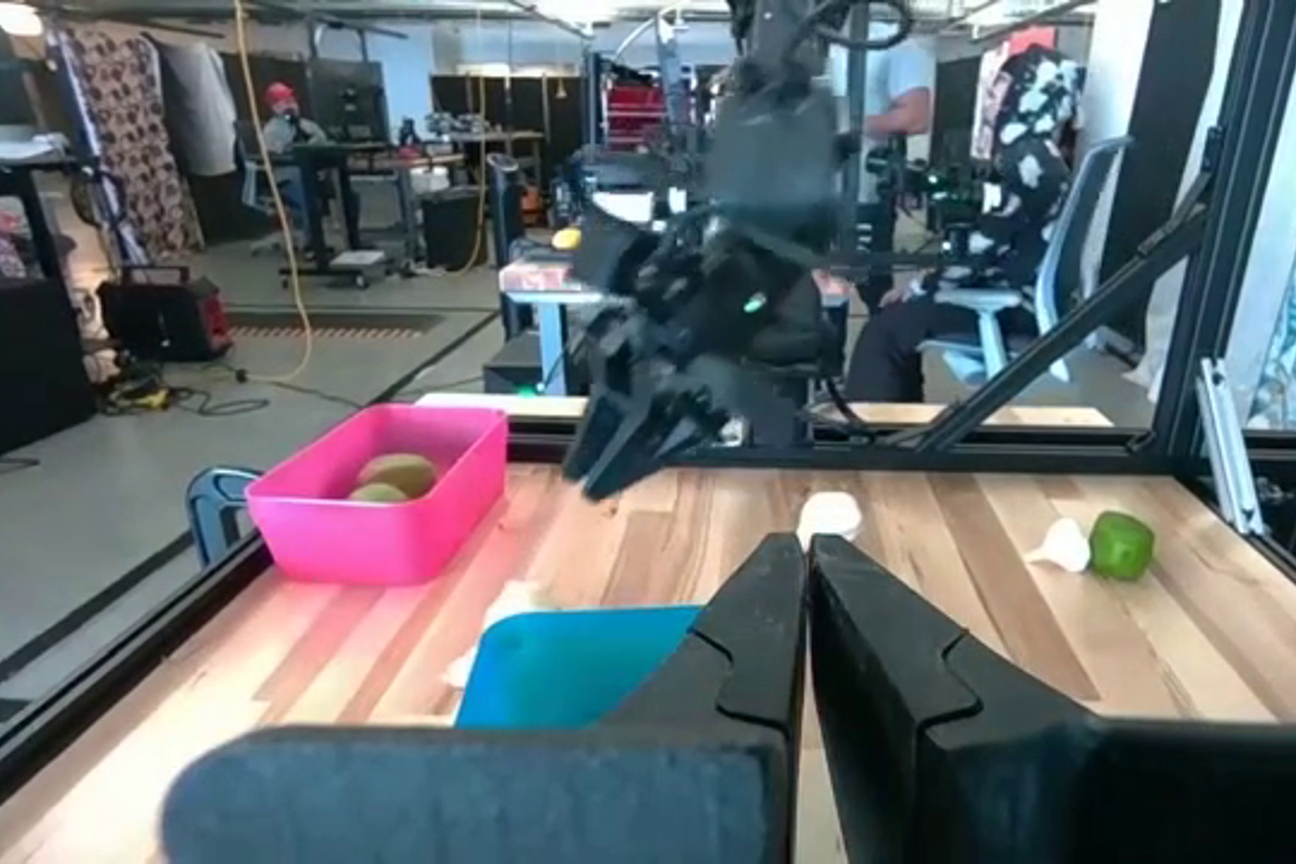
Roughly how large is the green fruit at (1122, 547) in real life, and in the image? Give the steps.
Physical span ≈ 4.5 cm
Opposite edges: (1122, 514), (1122, 579)
Apparent span = 579 - 514 = 65 px
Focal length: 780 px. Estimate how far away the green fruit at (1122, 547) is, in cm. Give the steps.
Distance = focal length · physical span / apparent span = 780 · 4.5 / 65 = 54.0 cm
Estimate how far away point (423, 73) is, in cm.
463.7
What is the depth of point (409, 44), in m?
4.564
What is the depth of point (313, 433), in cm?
314.1
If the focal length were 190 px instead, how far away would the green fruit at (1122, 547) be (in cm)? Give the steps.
Distance = focal length · physical span / apparent span = 190 · 4.5 / 65 = 13.2 cm
